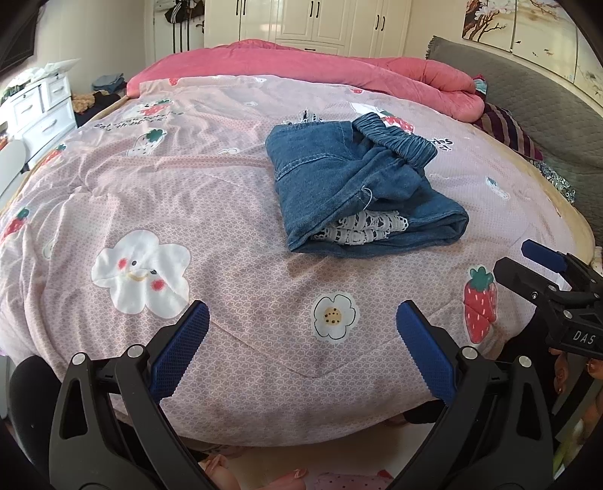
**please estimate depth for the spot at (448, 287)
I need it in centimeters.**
17.0

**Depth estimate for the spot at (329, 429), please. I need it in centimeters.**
13.8

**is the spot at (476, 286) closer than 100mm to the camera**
no

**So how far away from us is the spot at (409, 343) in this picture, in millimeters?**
93

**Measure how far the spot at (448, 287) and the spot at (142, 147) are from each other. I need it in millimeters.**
425

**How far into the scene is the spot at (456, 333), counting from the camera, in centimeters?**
15.3

